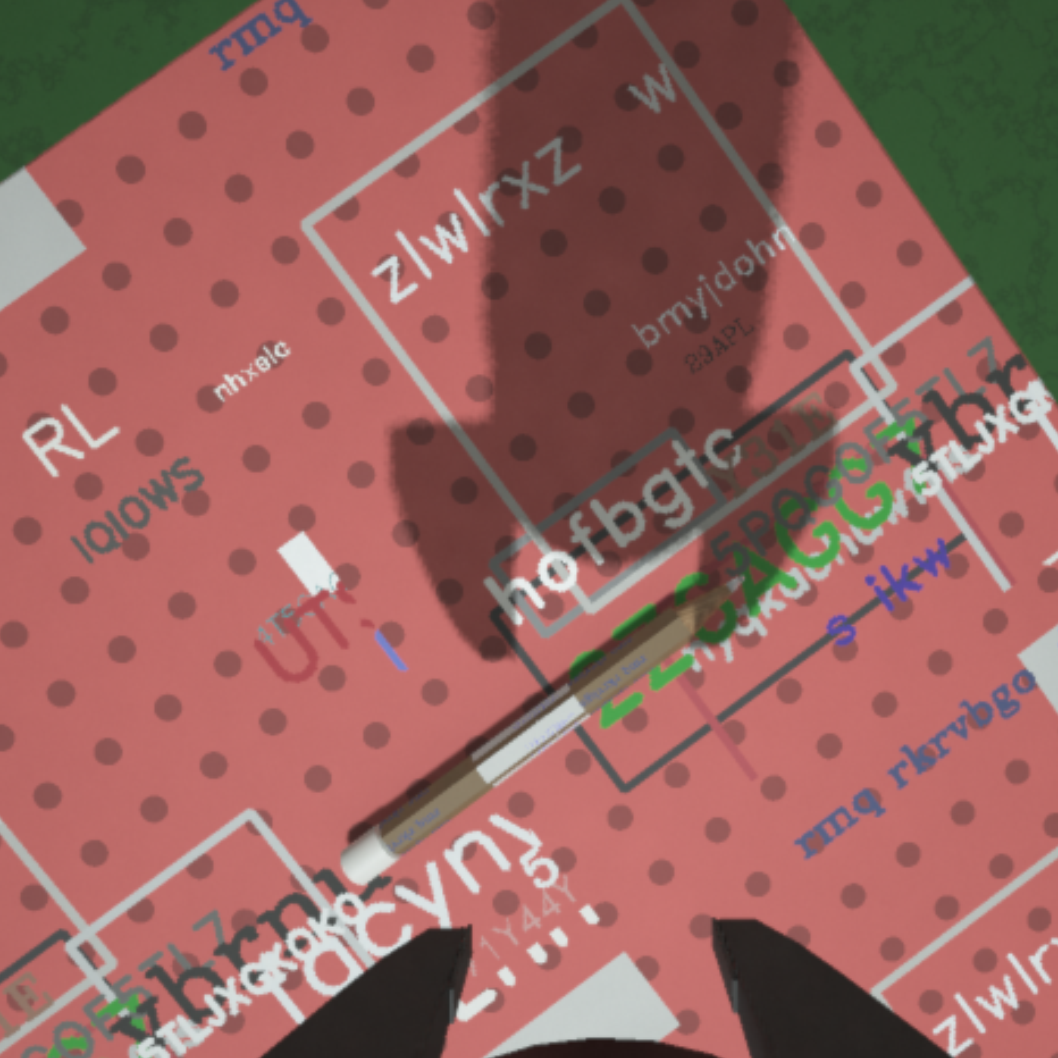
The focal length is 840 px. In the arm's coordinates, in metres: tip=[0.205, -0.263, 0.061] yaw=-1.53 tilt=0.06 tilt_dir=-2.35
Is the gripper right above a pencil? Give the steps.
Pencil: pixel (530, 736)
Going straight down, the gripper lands at: (578, 794)
Offset right in the image ≈ -0.013 m
Offset up in the image ≈ 0.021 m
Image right, in the arm's axes = (cos(yaw), sin(yaw)) = (cos(-1.53), sin(-1.53)) = (0.041, -0.999)
Image up, in the arm's axes = (-sin(yaw), cos(yaw)) = (0.999, 0.041)
Move = offset right × image right + offset up × image up = -0.013 × (0.041, -0.999) + 0.021 × (0.999, 0.041) = (0.020, 0.014) m
New position = tip + move = (0.205, -0.263) + (0.020, 0.014) = (0.225, -0.249) m
Distance to move = √(0.020² + 0.014²) = 0.024 m
Lined up (within 0.02 m)? 0.024 ≥ 0.02, so no
